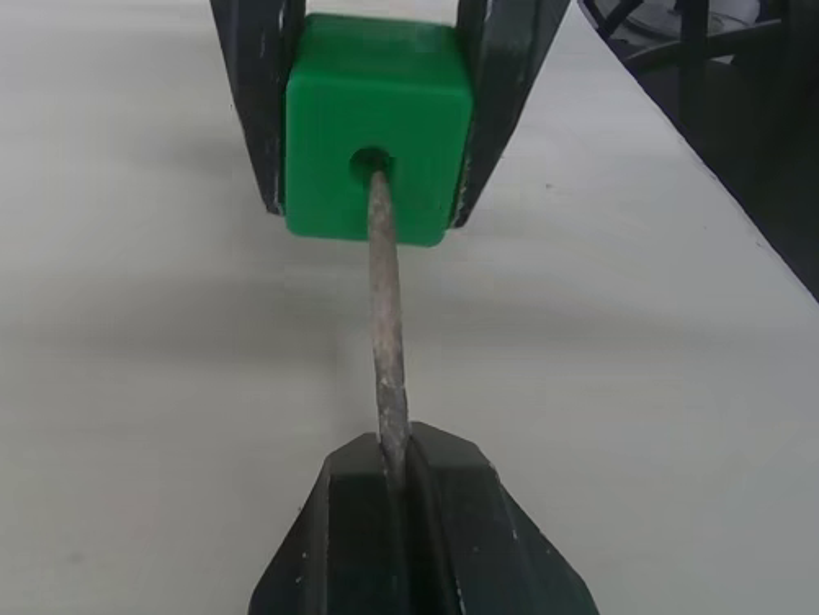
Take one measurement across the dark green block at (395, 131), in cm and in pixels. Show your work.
True size ≈ 2.8 cm
Opposite edges: (286, 123), (465, 137)
Size in pixels = sqrt((465 - 286)^2 + (137 - 123)^2) = 180 px
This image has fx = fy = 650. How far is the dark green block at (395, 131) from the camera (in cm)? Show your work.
Distance from the camera = focal length * true size / size in pixels = 650 * 2.8 / 180 = 10.1 cm
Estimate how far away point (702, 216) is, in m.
0.171
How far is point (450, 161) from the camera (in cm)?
10.3
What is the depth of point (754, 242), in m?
0.165
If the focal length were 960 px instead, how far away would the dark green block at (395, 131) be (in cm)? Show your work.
Distance from the camera = focal length * true size / size in pixels = 960 * 2.8 / 180 = 14.9 cm
